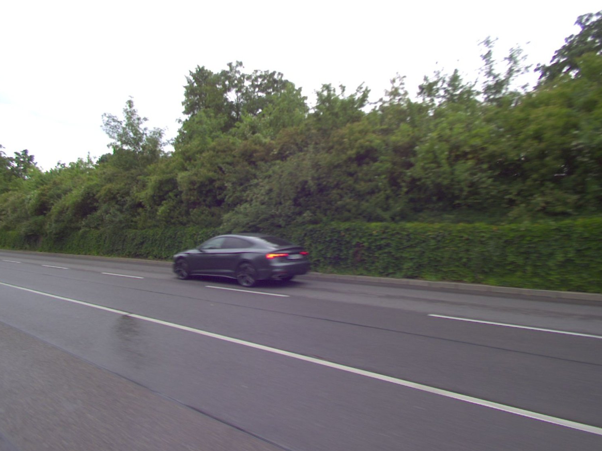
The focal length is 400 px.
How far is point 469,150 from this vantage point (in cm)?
1127

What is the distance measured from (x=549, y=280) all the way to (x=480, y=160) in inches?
163

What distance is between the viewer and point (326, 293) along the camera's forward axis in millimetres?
9587

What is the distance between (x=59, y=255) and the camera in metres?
25.1

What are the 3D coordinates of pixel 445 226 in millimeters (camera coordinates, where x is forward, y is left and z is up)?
(11025, -3825, -37)

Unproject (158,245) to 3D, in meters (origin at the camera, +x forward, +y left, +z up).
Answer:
(18.58, 6.78, -0.92)

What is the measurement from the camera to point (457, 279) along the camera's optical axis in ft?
34.3

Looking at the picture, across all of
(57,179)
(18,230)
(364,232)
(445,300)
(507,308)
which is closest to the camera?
(507,308)

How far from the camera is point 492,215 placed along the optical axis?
441 inches

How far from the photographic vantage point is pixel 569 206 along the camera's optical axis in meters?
10.1

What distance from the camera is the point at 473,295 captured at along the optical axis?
9458mm

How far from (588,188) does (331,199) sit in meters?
6.80

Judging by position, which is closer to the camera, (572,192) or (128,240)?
(572,192)

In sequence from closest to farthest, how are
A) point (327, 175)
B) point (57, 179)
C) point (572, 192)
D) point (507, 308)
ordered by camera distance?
point (507, 308), point (572, 192), point (327, 175), point (57, 179)

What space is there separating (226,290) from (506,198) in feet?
25.6

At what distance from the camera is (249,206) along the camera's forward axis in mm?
15292

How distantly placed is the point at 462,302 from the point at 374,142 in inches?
264

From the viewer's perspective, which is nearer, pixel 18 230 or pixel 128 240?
pixel 128 240

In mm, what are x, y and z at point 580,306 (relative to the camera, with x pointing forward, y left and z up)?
(8775, -5741, -1630)

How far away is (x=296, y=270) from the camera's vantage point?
370 inches

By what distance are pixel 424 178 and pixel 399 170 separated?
1445mm

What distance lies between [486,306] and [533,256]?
8.20ft

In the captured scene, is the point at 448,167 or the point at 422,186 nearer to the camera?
the point at 448,167
